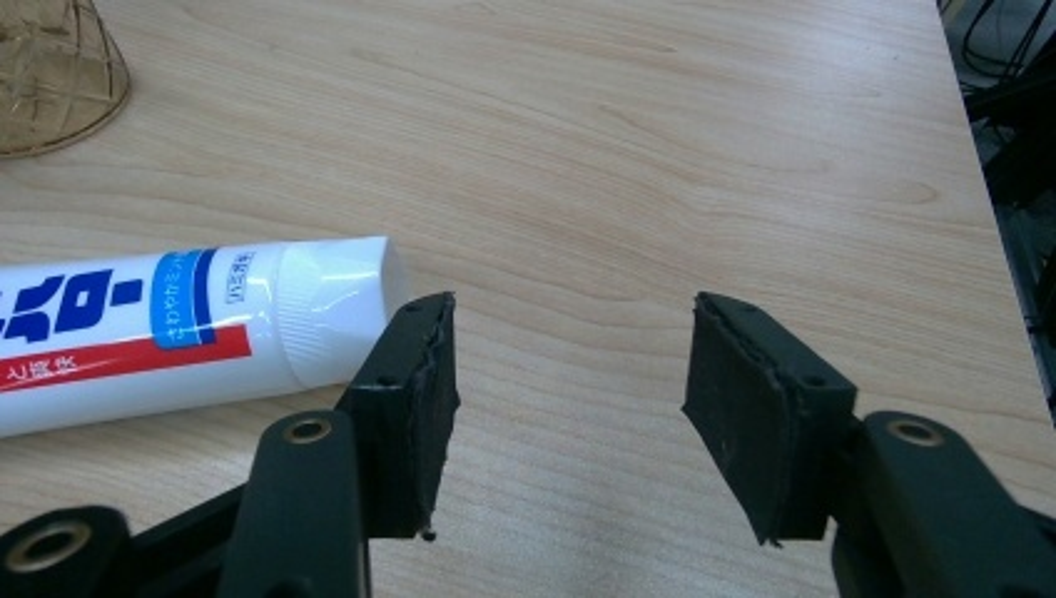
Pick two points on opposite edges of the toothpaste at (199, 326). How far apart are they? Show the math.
True span: about 3.9 cm
Edges: (192, 249), (208, 405)
Apparent span = sqrt((208 - 192)^2 + (405 - 249)^2) = 157 px
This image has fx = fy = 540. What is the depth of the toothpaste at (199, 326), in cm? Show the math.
Depth = focal length * true span / apparent span = 540 * 3.9 / 157 = 13.4 cm
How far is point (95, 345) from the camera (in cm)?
12.6
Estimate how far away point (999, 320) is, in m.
0.18
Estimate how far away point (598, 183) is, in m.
0.21
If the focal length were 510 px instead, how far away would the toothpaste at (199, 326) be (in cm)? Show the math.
Depth = focal length * true span / apparent span = 510 * 3.9 / 157 = 12.7 cm
